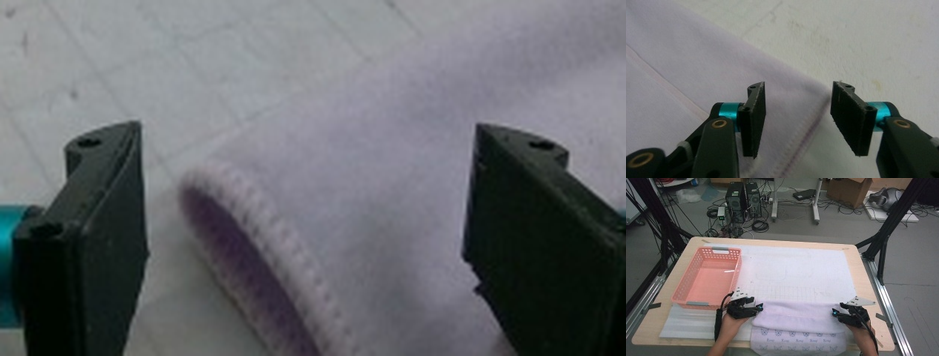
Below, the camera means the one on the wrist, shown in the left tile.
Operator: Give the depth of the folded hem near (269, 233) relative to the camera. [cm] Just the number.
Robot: 10
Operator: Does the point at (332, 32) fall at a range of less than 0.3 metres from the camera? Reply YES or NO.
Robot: YES.
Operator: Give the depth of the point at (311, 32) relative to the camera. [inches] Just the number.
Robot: 6
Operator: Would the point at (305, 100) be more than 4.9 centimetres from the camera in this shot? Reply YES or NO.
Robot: YES.
